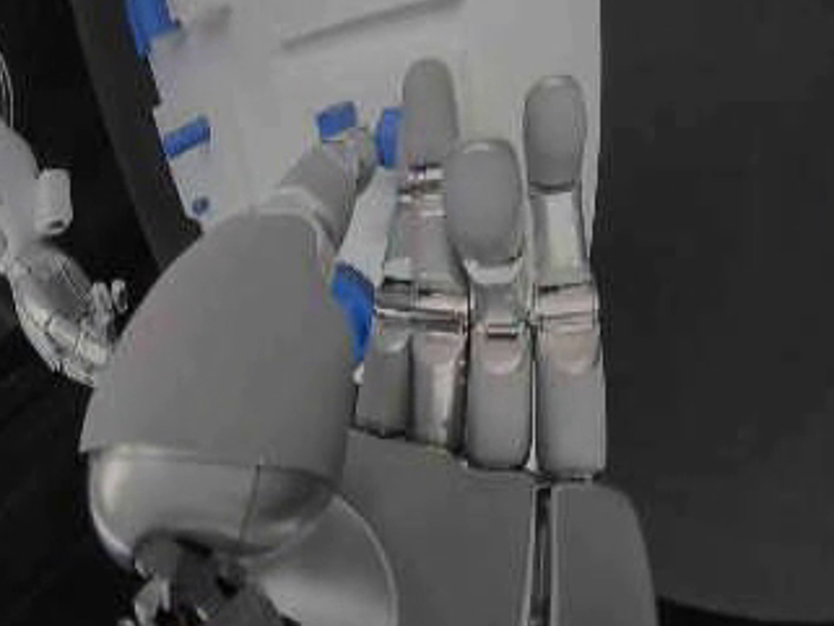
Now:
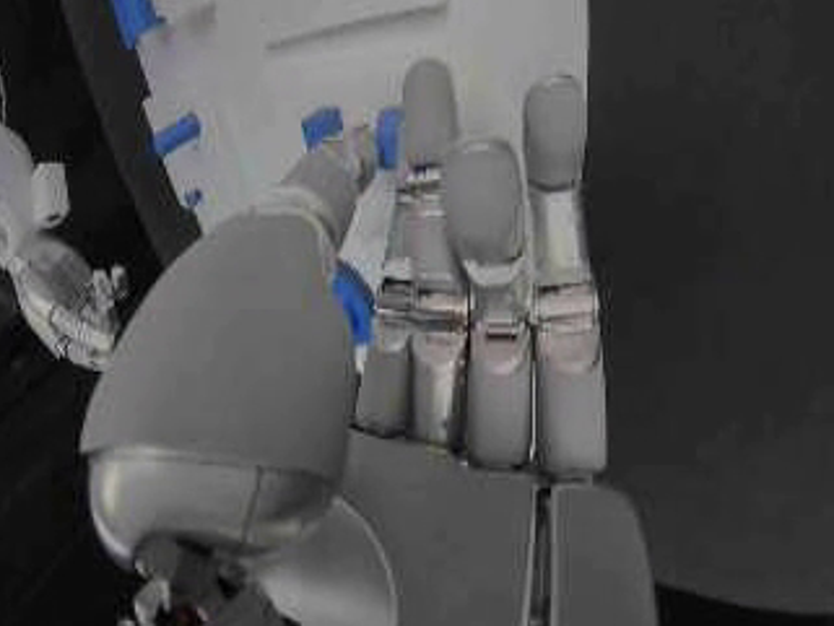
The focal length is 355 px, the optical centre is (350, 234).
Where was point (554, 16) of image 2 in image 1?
[565, 6]
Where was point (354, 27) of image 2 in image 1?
[369, 22]
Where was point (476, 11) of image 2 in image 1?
[490, 3]
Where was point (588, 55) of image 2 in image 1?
[598, 44]
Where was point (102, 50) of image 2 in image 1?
[113, 58]
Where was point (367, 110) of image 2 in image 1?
[374, 107]
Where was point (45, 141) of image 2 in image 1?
[51, 148]
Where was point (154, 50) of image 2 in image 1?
[165, 56]
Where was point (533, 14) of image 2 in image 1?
[545, 4]
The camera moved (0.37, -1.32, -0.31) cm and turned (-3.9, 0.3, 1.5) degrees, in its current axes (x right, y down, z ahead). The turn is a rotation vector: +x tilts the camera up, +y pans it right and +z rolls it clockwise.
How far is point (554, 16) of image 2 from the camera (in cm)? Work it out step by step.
In image 1: (565, 6)
Lens distortion: too large to triangulate
Depth ≈ 9.7 cm
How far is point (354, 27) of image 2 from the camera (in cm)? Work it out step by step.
In image 1: (369, 22)
Lens distortion: too large to triangulate
Depth ≈ 14.5 cm
